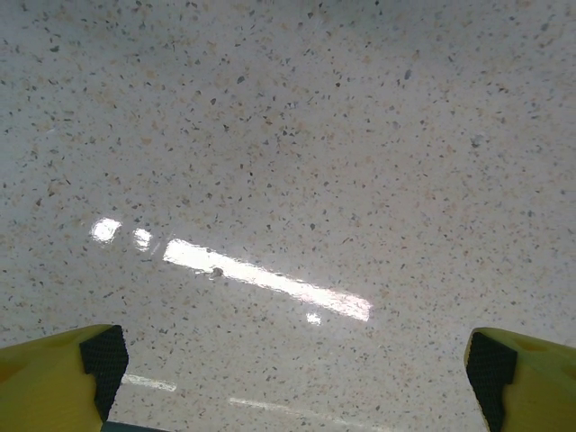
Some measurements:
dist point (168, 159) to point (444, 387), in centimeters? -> Around 28.1 centimeters, point to point.
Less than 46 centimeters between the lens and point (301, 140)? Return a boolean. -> true
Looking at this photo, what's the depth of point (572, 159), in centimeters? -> That's 23.3 centimeters.
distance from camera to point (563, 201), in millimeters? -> It's about 243 millimeters away.
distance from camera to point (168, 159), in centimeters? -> It's roughly 19.7 centimeters from the lens.
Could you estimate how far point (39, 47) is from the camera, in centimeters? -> Close to 17.0 centimeters.
